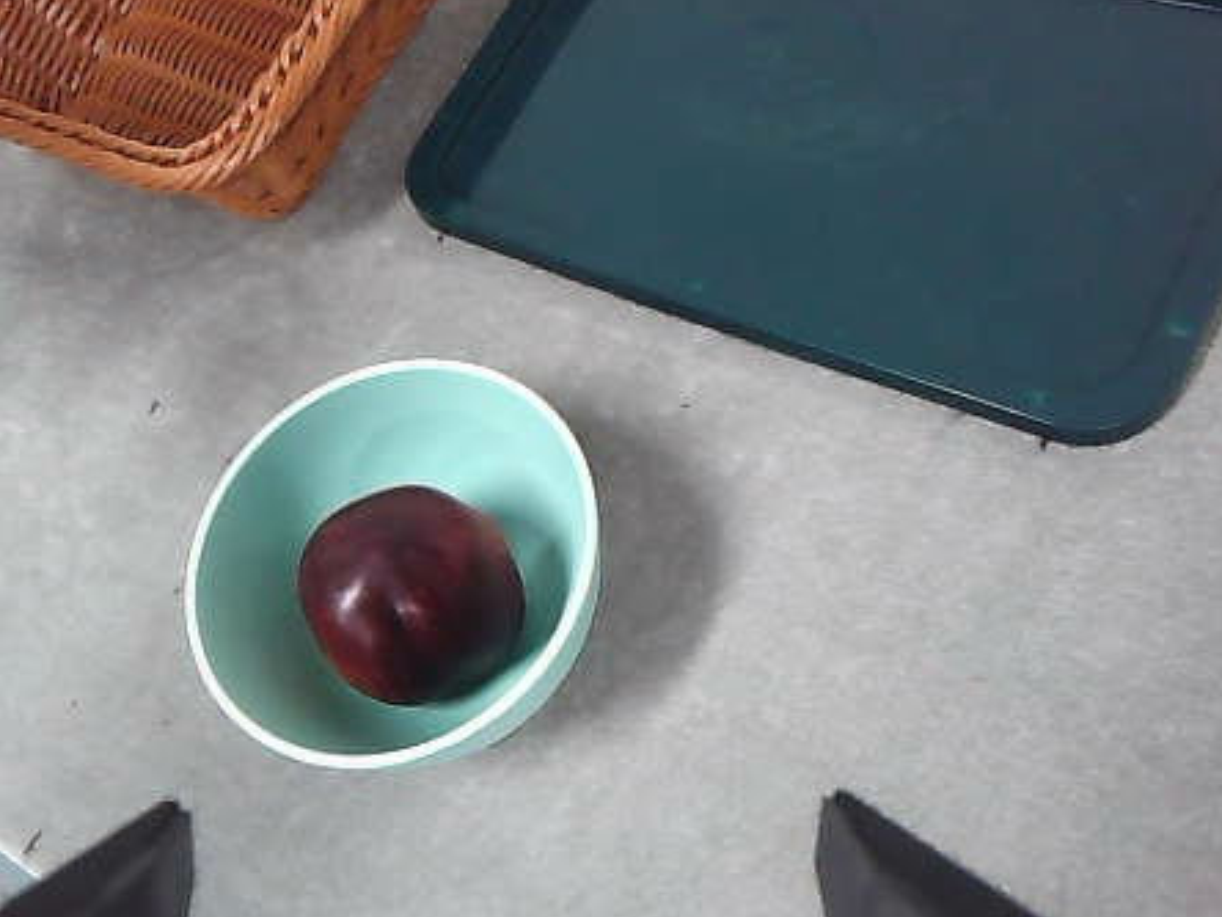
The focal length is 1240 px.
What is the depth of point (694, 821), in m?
0.337
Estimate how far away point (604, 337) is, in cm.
40.9
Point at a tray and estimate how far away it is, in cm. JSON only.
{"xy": [895, 130], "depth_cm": 39.9}
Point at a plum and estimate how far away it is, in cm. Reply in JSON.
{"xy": [405, 593], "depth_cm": 32.7}
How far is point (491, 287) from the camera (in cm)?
43.2
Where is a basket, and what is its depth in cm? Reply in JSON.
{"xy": [166, 23], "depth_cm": 53.2}
